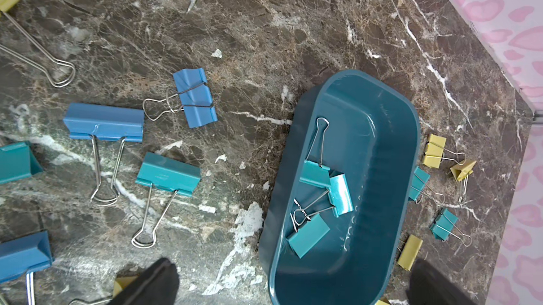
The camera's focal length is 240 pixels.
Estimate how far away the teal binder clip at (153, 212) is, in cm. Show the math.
True span ≈ 8.3 cm
Endpoints: (139, 247), (175, 160)
Apparent span = √((175 - 139)² + (247 - 160)²) = 94 px
Distance from the camera = focal length × true span / apparent span = 240 × 8.3 / 94 = 21.2 cm
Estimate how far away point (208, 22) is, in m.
0.243
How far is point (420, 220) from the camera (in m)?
0.421
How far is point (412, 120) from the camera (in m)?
0.303
